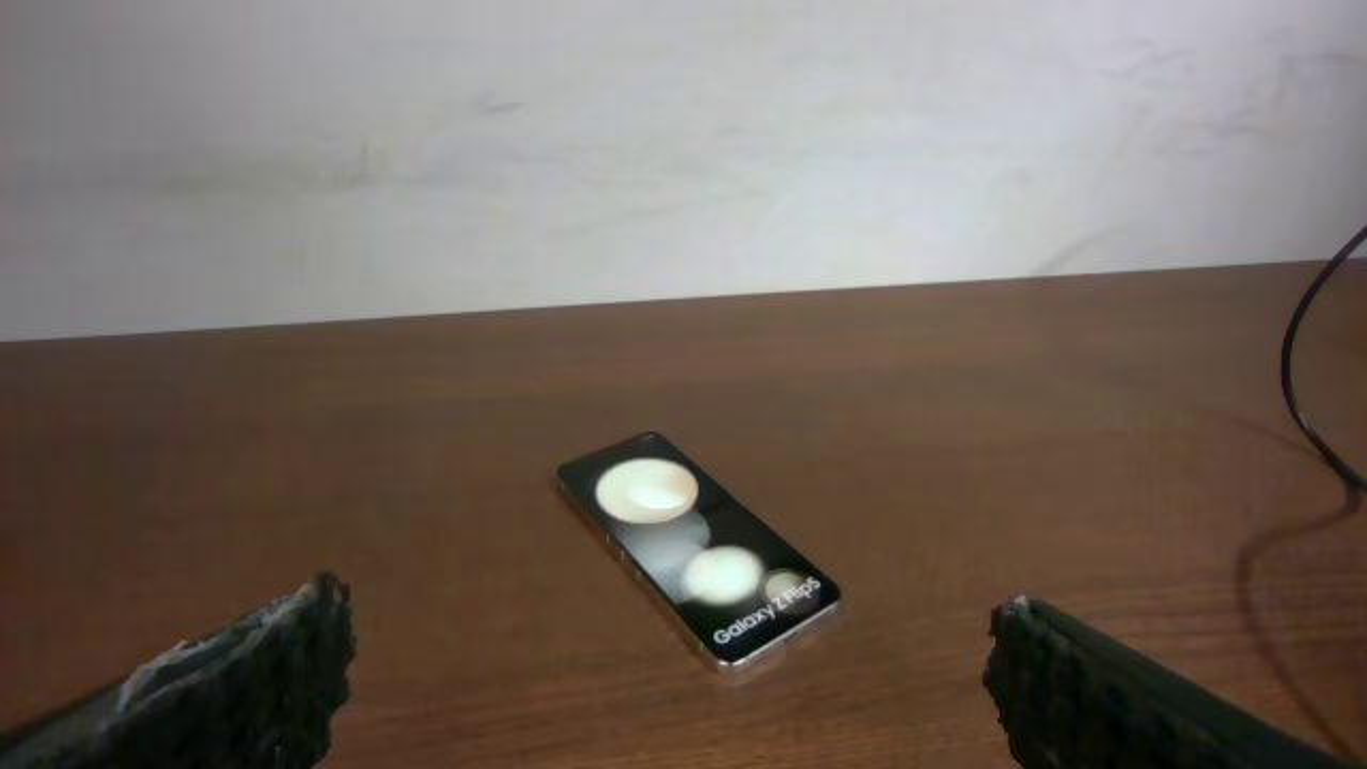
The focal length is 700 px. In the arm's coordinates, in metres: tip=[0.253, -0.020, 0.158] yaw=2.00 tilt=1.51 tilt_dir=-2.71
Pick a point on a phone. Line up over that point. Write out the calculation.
Phone: at (748, 594)
Where the gripper would land: below the image
Gap right in the image ≈ 0.025 m
Gap up in the image ≈ 0.163 m
Image right, in the arm's axes = (cos(yaw), sin(yaw)) = (cos(2.00), sin(2.00)) = (-0.416, 0.909)
Image up, in the arm's axes = (-sin(yaw), cos(yaw)) = (-0.909, -0.416)
Move = gap right × image right + gap up × image up = 0.025 × (-0.416, 0.909) + 0.163 × (-0.909, -0.416) = (-0.159, -0.045) m
New position = tip + move = (0.253, -0.020) + (-0.159, -0.045) = (0.094, -0.065) m
Distance to move = √((-0.159)² + (-0.045)²) = 0.165 m
Lined up before moving (within 0.02 m)? 0.165 ≥ 0.02, so no
